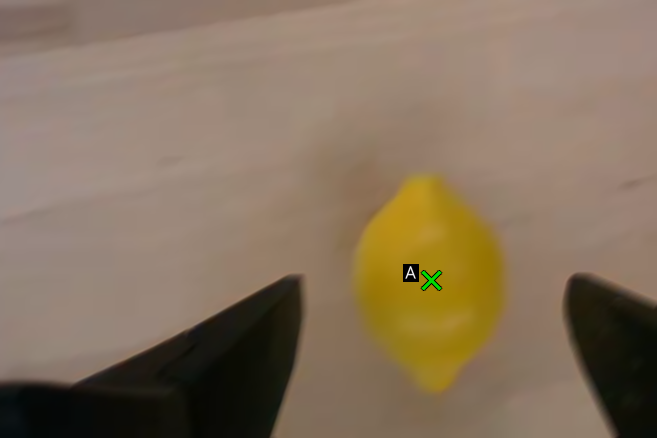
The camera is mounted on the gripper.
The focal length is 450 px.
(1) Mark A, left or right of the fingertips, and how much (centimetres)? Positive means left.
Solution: -0.3
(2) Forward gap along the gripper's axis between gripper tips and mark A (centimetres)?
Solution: 0.8
